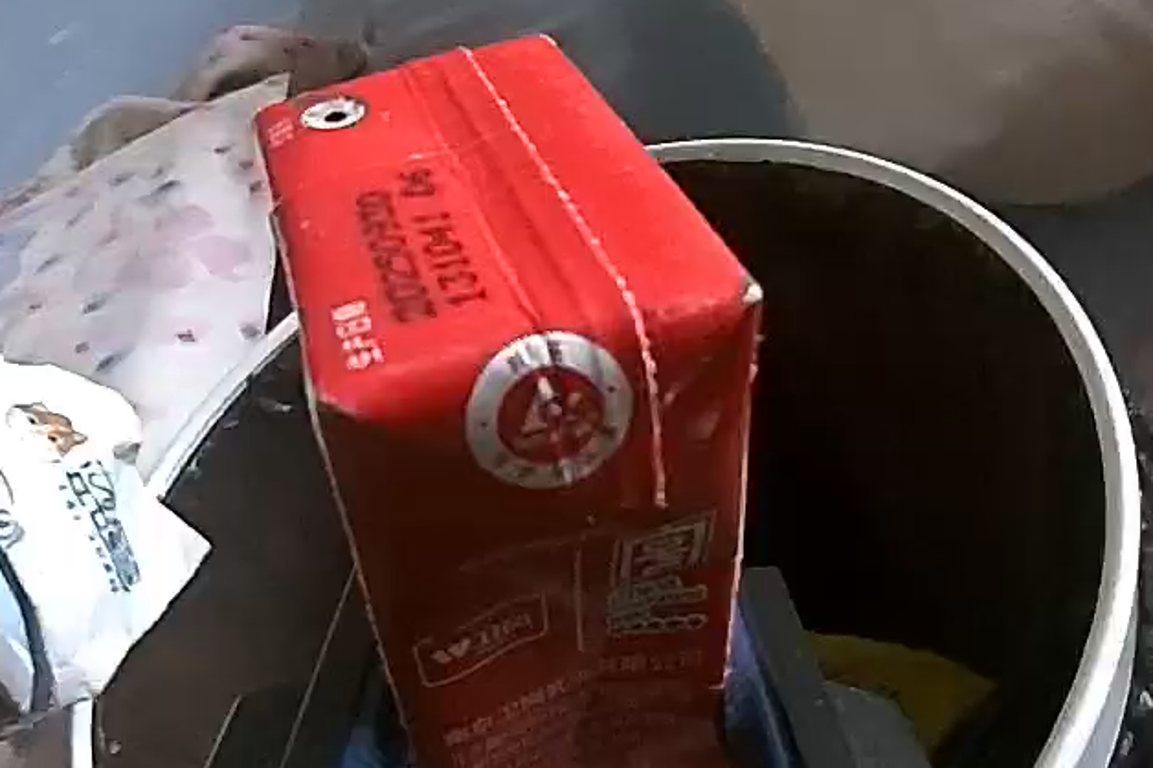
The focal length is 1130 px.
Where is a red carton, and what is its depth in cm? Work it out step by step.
Position in the image: (527, 329)
Edges: (346, 519), (748, 403)
Size in pixels = √((748 − 346)² + (519 − 403)²) = 418 px
Physical size ≈ 2.9 cm
Depth = focal length × physical size / size in pixels = 1130 × 2.9 / 418 = 7.8 cm
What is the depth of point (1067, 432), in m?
0.175
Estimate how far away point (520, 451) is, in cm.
7.6
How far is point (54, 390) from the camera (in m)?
0.169
